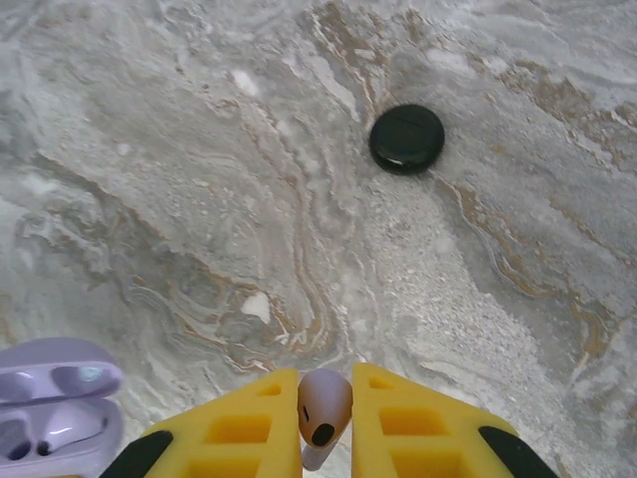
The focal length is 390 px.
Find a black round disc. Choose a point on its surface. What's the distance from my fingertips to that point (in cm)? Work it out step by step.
Where the fingertips would meet: at (324, 386), depth: about 9.3 cm
Black round disc: at (408, 133), depth: about 24.9 cm
Ahead = object depth - fingertip depth = 24.9 - 9.3 = 15.6 cm
Right of the fingertips: about 5.6 cm
Down from the fingertips: about -10.3 cm
Total distance = sqrt(ahead^2 + right^2 + down^2) = sqrt(15.6^2 + 5.6^2 + (-10.3)^2) = 19.5 cm
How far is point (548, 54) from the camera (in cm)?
26.5
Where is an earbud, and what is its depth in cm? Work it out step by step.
Position in the image: (76, 422)
Edges: (58, 403), (74, 442)
Span in pixels = sqrt((74 - 58)^2 + (442 - 403)^2) = 42 px
Actual span: about 1.4 cm
Distance = focal length * actual span / span in pixels = 390 * 1.4 / 42 = 13.0 cm
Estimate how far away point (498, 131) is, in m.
0.26
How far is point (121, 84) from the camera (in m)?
0.34
